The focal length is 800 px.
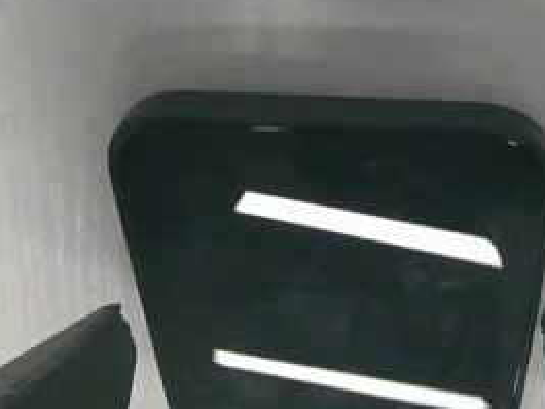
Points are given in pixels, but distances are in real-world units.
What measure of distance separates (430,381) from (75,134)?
0.255 ft

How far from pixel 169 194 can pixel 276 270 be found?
2.2 cm

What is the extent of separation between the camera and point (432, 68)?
0.395 feet

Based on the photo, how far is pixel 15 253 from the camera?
16.0cm

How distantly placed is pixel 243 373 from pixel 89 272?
0.036m

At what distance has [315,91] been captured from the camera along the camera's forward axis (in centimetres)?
12.6

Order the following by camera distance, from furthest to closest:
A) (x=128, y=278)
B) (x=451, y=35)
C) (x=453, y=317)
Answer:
(x=128, y=278), (x=453, y=317), (x=451, y=35)

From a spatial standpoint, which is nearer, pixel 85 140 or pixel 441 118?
pixel 441 118

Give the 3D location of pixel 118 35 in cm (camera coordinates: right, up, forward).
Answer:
(-2.4, 2.6, 12.7)

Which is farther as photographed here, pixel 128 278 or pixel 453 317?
pixel 128 278

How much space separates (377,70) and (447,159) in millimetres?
17

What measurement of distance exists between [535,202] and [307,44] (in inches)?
1.68

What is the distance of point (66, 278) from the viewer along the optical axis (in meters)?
0.161

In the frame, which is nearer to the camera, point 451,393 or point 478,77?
point 478,77

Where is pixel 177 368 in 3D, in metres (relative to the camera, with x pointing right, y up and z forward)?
(-0.018, -0.032, 0.158)

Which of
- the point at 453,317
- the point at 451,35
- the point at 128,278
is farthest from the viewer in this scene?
the point at 128,278

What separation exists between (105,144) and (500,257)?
0.069m

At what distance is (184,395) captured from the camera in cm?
16.3

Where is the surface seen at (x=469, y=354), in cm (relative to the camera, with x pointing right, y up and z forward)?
(3.6, -2.7, 14.2)

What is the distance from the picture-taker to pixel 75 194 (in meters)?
0.148

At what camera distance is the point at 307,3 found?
11.8 centimetres

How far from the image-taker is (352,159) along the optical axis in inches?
4.84

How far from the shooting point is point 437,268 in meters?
0.132
